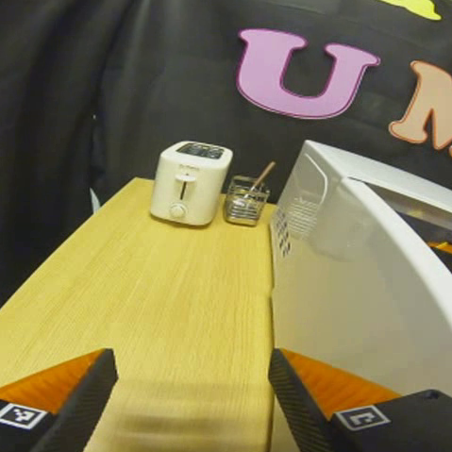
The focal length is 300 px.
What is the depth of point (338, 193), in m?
0.321
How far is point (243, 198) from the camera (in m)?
0.619
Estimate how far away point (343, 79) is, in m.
0.532
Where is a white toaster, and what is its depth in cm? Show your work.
Pixel: (193, 162)
Edges: (155, 174), (221, 189)
Size in the image = √((221 - 155)² + (189 - 174)²) = 68 px
True size ≈ 12.2 cm
Distance = focal length · true size / size in the image = 300 · 12.2 / 68 = 53.8 cm
